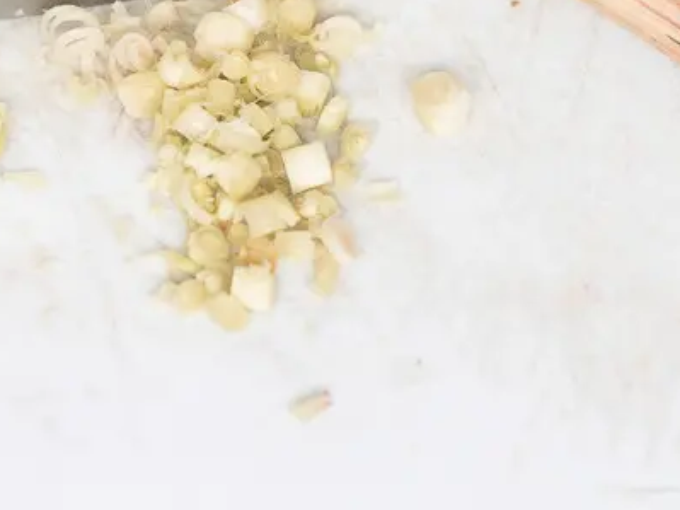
How much is the width of the minced lemongrass pile at pixel column 234, row 130 in inches?
Answer: 2.0 inches
Find the depth of the minced lemongrass pile at pixel column 234, row 130. (Unit: inches)
Answer: 17.2 inches
